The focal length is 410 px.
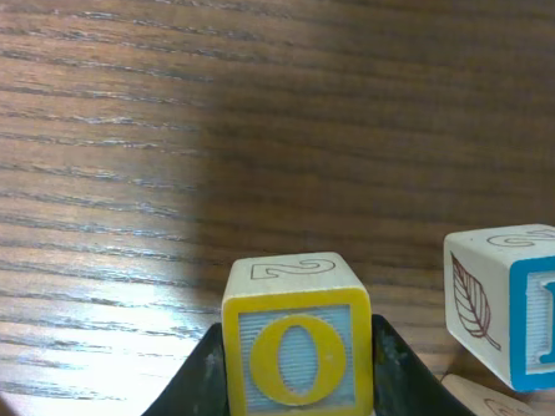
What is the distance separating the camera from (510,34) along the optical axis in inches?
4.22

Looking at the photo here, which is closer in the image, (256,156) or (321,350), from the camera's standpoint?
(321,350)

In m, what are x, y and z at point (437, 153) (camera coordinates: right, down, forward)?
(0.044, -0.015, 0.109)

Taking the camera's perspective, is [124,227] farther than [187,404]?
Yes

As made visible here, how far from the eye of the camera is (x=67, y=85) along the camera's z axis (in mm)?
101

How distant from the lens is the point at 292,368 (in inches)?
3.18

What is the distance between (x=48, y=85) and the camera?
101 millimetres

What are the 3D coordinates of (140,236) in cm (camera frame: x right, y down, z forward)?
(-3.6, 0.7, 10.7)

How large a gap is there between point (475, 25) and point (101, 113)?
0.100 metres

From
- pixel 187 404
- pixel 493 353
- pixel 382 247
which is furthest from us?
pixel 382 247

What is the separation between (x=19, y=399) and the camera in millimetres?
110

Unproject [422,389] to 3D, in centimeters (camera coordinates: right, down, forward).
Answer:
(2.3, 2.9, 6.4)

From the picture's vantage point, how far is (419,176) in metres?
0.110

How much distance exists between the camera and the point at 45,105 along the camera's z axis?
101 millimetres

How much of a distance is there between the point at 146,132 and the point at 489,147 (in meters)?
0.092

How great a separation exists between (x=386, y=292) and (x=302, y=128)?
51 mm

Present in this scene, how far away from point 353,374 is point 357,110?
65 millimetres

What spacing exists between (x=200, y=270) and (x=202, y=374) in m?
0.040

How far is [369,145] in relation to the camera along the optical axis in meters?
0.108

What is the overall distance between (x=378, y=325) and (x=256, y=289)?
0.092 ft

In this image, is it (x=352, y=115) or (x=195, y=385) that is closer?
(x=195, y=385)

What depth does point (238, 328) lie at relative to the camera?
3.19 inches

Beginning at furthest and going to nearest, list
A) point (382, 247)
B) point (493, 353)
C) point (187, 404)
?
point (382, 247)
point (493, 353)
point (187, 404)
